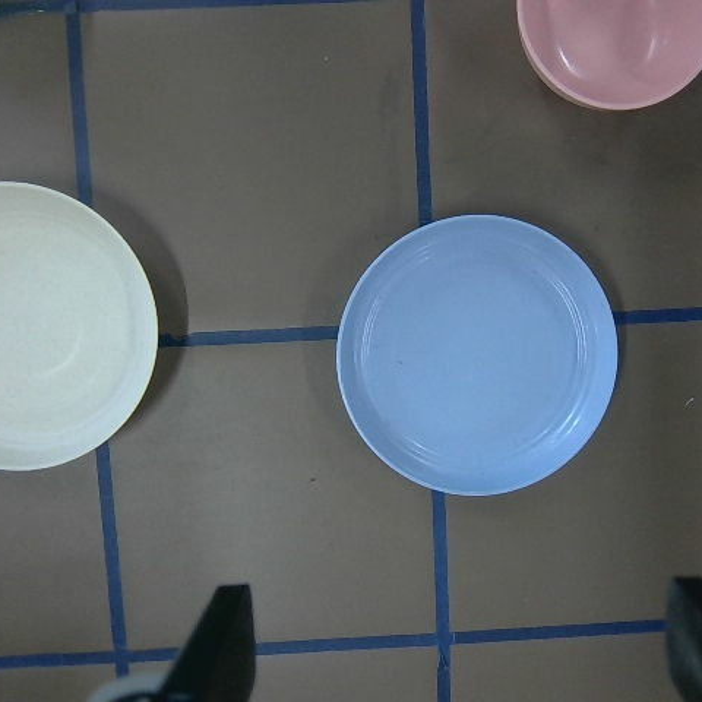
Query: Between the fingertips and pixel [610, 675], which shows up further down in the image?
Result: pixel [610, 675]
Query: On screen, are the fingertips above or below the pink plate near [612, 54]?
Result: below
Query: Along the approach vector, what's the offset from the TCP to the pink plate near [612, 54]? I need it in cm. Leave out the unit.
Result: 35.2
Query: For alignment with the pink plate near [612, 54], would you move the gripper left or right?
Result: right
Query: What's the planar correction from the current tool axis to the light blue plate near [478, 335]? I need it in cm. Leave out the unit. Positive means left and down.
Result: [-4.1, -3.1]
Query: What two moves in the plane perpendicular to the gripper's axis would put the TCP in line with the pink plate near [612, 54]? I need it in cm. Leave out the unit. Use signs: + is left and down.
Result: [-13.4, -23.1]
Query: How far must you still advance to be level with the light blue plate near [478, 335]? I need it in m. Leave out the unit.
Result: 0.345
